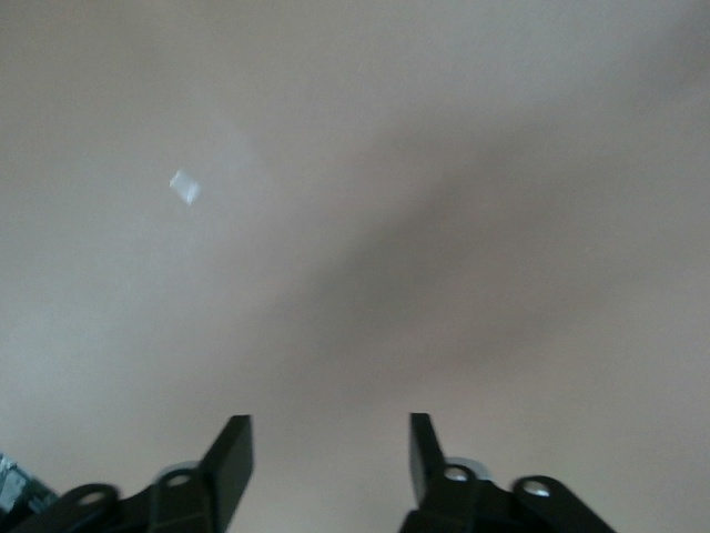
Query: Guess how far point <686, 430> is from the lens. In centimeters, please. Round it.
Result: 44 cm, roughly.
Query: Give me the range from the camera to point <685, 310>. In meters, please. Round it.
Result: The depth is 0.39 m.
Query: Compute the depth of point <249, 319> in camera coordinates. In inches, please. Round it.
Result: 20 in.
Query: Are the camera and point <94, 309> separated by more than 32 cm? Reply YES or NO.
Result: YES
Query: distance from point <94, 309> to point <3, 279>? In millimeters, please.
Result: About 134 mm.
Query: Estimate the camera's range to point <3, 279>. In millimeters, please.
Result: It's about 566 mm away.
